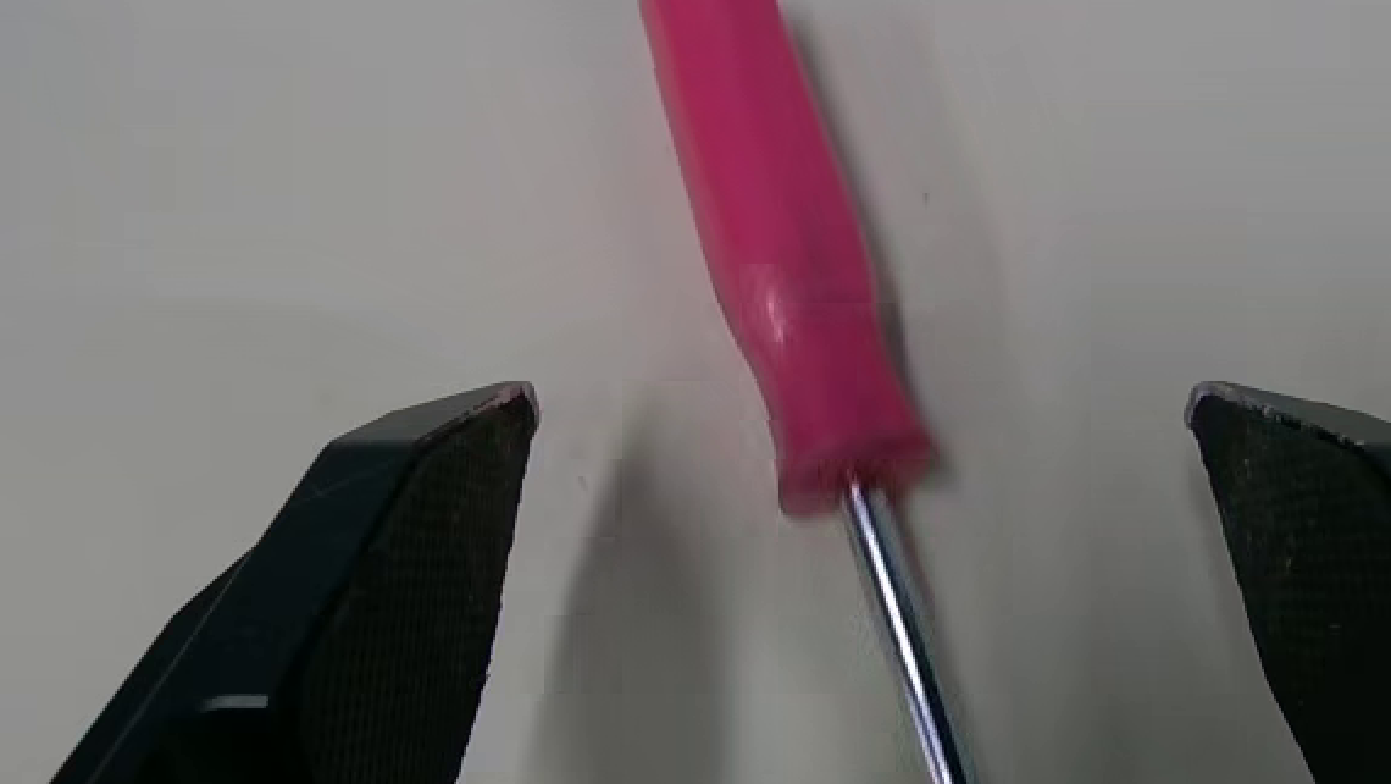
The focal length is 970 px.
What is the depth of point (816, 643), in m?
0.11
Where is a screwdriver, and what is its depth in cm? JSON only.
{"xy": [782, 233], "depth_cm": 12.1}
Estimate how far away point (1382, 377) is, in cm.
12.4
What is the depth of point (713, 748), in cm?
10.3
